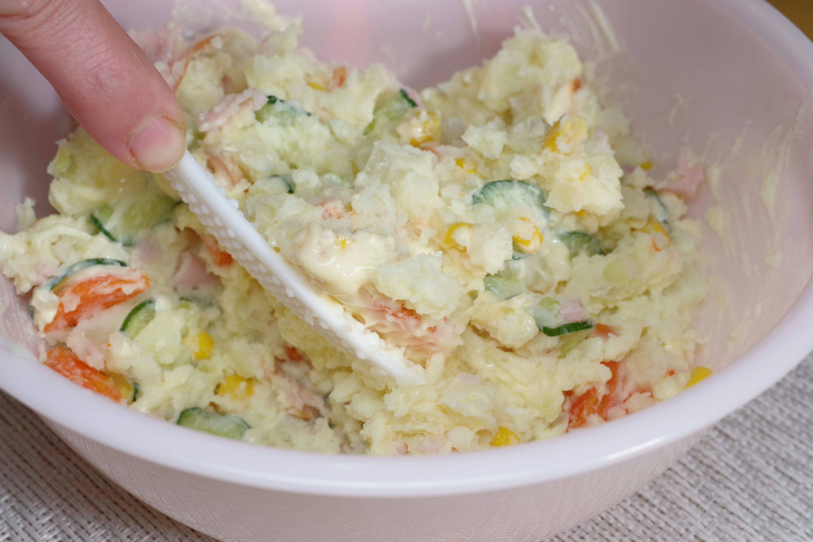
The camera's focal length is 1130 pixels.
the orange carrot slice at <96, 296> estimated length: 30 mm
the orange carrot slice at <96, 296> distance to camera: 301 mm
